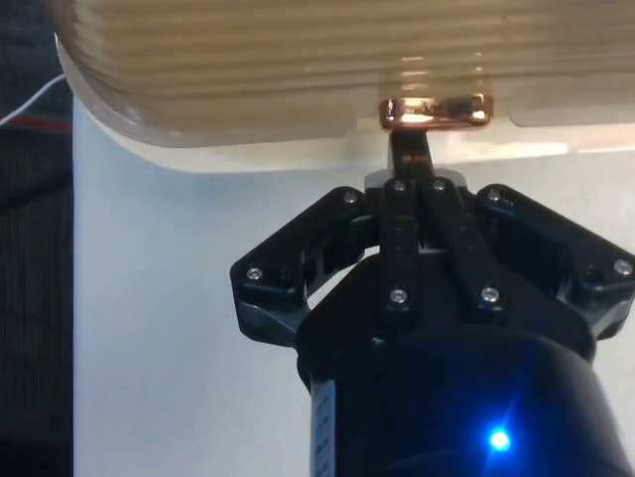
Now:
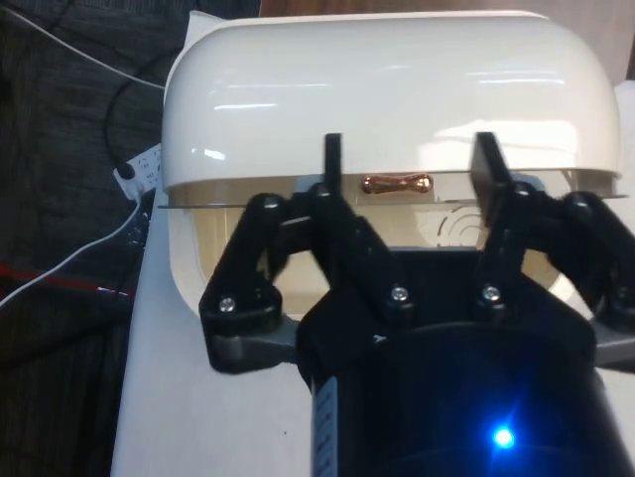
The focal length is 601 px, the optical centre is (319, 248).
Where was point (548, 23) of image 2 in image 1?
out of view
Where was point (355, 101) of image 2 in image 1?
out of view
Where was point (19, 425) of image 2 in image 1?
[18, 282]
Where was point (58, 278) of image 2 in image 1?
[33, 121]
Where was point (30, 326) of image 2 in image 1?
[12, 176]
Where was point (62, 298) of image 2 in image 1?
[41, 144]
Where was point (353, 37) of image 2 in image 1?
out of view
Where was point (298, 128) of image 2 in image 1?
out of view
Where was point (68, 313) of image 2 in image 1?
[52, 160]
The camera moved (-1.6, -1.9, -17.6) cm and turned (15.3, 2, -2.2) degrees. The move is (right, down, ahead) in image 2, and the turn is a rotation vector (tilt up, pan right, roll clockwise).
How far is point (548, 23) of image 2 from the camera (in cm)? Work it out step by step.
Same point in image 1: out of view, so can't triangulate
Depth: about 40.6 cm
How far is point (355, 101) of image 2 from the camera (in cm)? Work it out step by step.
Same point in image 1: out of view, so can't triangulate
Depth: about 38.9 cm
